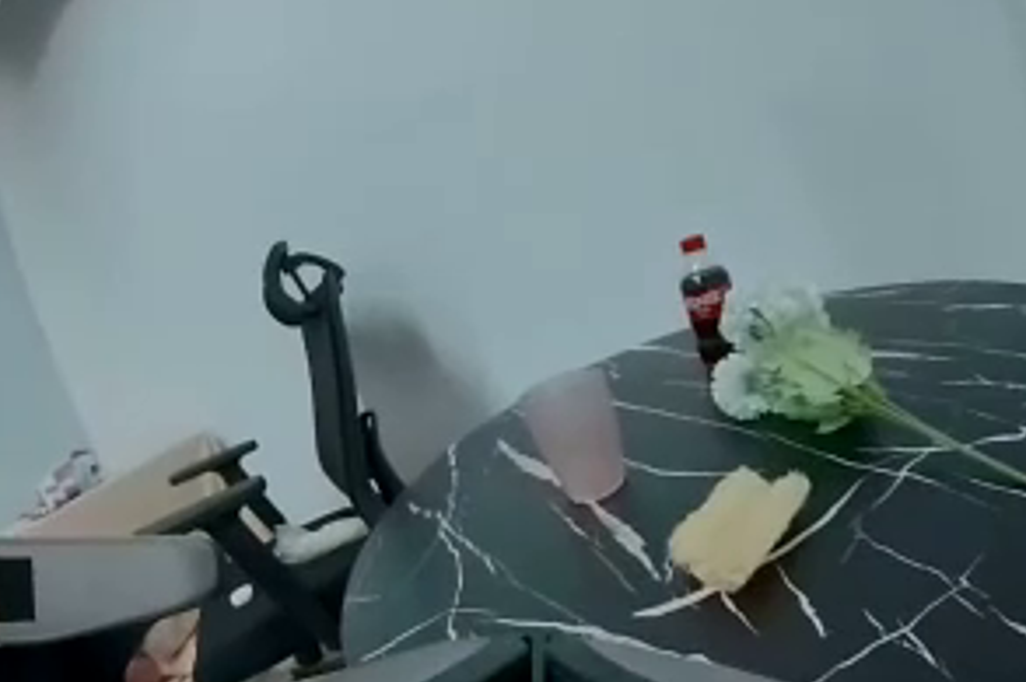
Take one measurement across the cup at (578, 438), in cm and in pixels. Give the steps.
Physical size: about 7.3 cm
Endpoints: (541, 457), (619, 418)
Apparent size = sqrt((619 - 541)^2 + (457 - 418)^2) = 87 px
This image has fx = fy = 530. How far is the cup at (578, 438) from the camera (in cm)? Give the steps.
Distance = focal length * physical size / apparent size = 530 * 7.3 / 87 = 44.5 cm
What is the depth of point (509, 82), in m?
1.01
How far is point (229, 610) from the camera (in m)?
1.00
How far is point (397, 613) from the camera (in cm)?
37.9
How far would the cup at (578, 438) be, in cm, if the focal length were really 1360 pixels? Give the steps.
Distance = focal length * physical size / apparent size = 1360 * 7.3 / 87 = 114.1 cm
